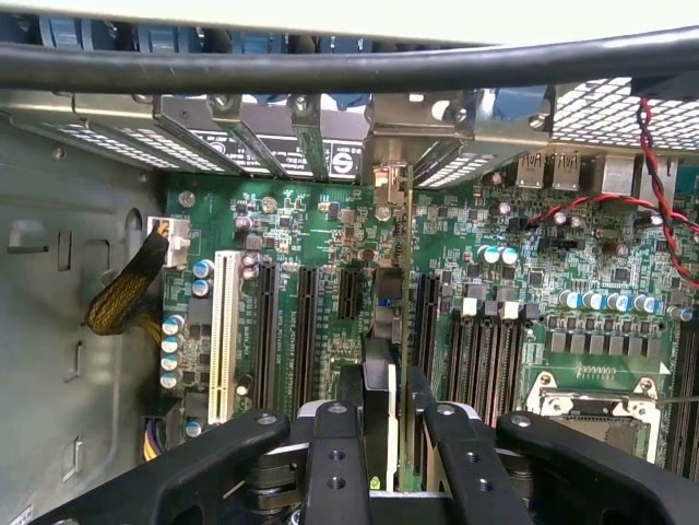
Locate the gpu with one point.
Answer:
(380, 384)

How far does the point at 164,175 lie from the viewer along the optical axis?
0.721ft

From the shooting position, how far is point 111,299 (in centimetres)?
15.3

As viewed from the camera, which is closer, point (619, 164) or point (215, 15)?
point (215, 15)

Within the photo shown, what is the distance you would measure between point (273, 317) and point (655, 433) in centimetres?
21.6

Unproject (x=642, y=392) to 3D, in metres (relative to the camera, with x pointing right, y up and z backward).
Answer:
(0.159, -0.068, -0.231)

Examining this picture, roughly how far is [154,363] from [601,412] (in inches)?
9.54

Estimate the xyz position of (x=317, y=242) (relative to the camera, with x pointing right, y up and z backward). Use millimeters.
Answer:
(-16, 13, -222)

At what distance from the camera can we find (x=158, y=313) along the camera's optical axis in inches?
8.67

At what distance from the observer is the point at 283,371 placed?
223 mm

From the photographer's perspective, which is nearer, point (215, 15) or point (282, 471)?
point (215, 15)

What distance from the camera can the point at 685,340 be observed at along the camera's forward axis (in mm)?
226

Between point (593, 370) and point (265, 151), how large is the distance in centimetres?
20.1

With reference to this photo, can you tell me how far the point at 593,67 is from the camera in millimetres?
70

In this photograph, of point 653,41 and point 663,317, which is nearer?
point 653,41

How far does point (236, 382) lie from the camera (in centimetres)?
22.1

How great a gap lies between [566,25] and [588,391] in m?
0.21

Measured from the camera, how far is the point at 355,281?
0.22 m
